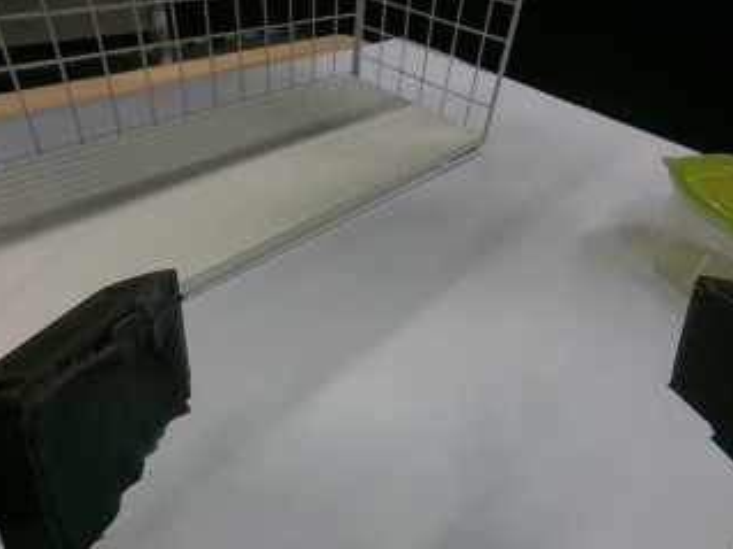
point 718,233 vs point 127,354, which is further away
Answer in a sentence.
=> Of point 718,233 and point 127,354, the camera is farther from point 718,233.
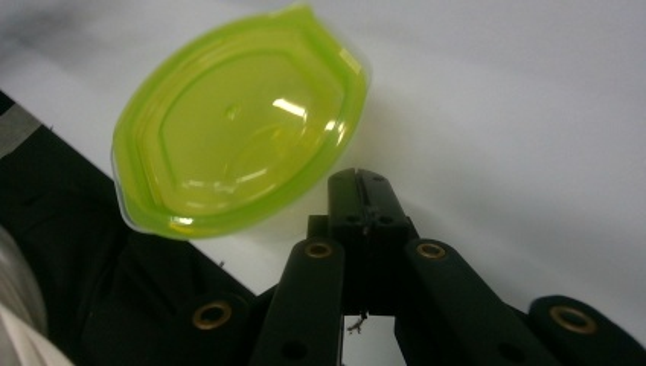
point 163,141 vs point 55,292, which is further away
Answer in a sentence.
=> Of point 163,141 and point 55,292, the camera is farther from point 55,292.
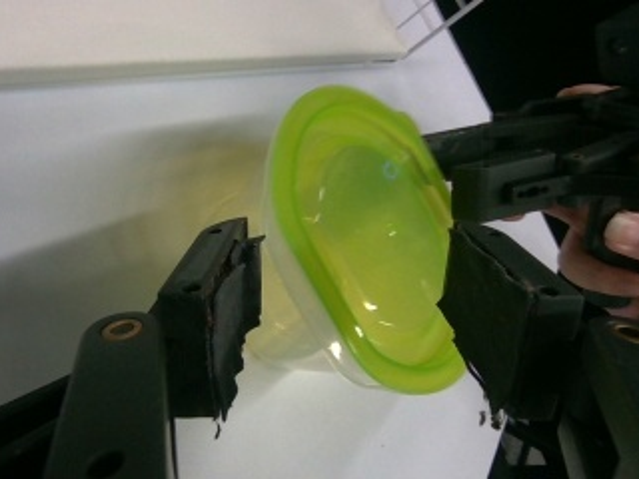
point 620,450 vs point 214,114, which is further away
Answer in a sentence.
=> Of point 620,450 and point 214,114, the camera is farther from point 214,114.
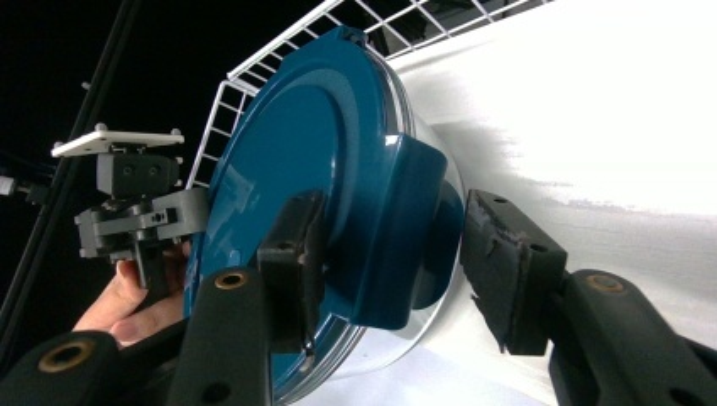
point 166,17 vs point 714,126, which is further away
Answer in a sentence.
=> Of point 166,17 and point 714,126, the camera is farther from point 166,17.
